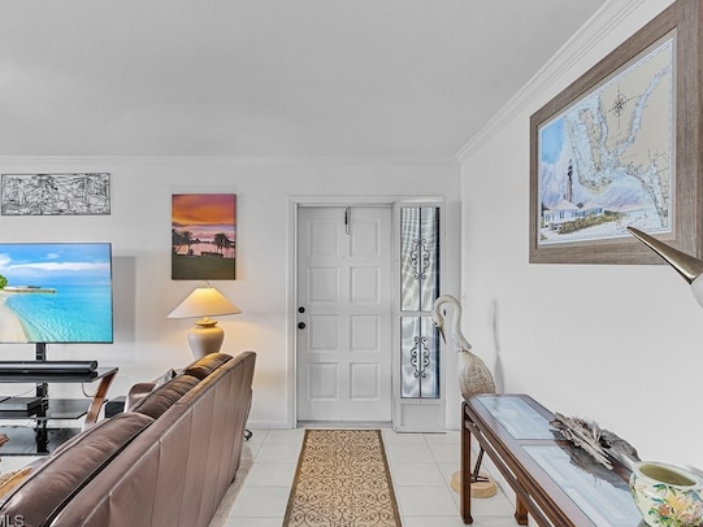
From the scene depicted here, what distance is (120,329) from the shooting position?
3.79 metres

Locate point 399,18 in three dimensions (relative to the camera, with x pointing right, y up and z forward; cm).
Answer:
(18, 94, 163)

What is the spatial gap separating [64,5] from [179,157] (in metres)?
2.25

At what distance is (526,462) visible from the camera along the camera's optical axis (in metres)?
1.56

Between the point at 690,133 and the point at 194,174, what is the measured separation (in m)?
3.52

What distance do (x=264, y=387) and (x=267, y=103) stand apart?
96.2 inches

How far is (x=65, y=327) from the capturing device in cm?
348

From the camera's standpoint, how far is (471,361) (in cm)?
270

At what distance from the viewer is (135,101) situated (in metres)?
2.49

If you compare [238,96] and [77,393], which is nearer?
[238,96]

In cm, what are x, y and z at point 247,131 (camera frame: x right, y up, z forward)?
(-74, 94, 306)

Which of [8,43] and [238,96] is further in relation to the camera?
[238,96]

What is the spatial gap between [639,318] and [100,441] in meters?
1.85

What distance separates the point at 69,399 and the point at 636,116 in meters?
4.44

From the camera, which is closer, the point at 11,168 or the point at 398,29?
the point at 398,29

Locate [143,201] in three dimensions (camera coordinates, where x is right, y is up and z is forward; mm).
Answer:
(-1843, 546, 3787)

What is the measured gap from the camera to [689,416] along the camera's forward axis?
126cm

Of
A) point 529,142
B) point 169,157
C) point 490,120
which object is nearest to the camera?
point 529,142

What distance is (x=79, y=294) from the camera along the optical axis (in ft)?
11.5

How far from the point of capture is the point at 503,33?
68.7 inches

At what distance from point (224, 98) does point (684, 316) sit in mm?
2333

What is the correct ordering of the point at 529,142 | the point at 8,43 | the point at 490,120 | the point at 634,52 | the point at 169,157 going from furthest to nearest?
the point at 169,157
the point at 490,120
the point at 529,142
the point at 8,43
the point at 634,52

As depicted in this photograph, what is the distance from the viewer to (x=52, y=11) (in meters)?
1.59
